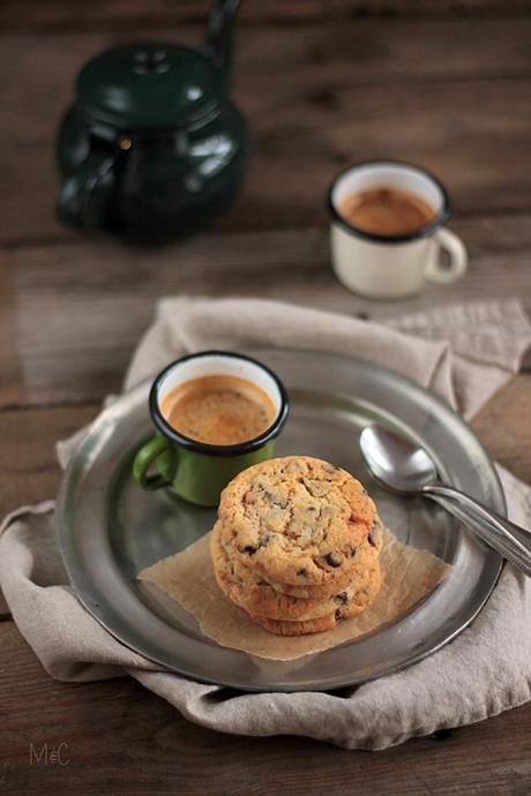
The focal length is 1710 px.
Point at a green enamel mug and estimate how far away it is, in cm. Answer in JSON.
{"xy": [194, 455], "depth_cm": 81.8}
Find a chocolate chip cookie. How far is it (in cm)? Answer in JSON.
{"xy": [270, 595], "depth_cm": 76.6}
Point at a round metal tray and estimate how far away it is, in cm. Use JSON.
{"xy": [311, 429], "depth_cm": 89.2}
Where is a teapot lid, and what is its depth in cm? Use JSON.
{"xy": [149, 85], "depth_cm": 96.7}
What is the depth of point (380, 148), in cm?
113.3
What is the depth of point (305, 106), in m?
1.171
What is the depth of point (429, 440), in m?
0.875
